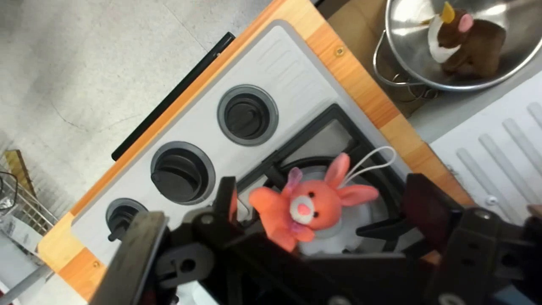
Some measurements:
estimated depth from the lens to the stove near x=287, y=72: 22.9 cm.
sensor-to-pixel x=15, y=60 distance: 94.2 cm.
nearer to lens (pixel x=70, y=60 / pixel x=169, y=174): Pixel x=169, y=174.
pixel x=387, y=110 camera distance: 23.7 cm.
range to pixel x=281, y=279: 7.8 cm.
